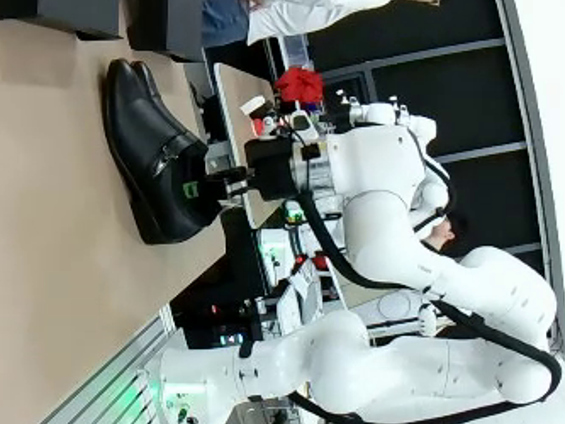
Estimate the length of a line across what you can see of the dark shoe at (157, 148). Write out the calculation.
True size ≈ 26.2 cm
Edge pixels: (126, 62), (189, 236)
Apparent size = √((189 - 126)² + (236 - 62)²) = 185 px
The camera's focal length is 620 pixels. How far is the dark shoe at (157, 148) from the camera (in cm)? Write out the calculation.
Depth = focal length · true size / apparent size = 620 · 26.2 / 185 = 87.8 cm
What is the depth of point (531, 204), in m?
4.207
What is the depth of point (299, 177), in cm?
82.3
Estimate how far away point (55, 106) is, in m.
0.670
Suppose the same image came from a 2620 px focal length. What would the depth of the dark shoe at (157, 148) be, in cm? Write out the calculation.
Depth = focal length · true size / apparent size = 2620 · 26.2 / 185 = 371.0 cm
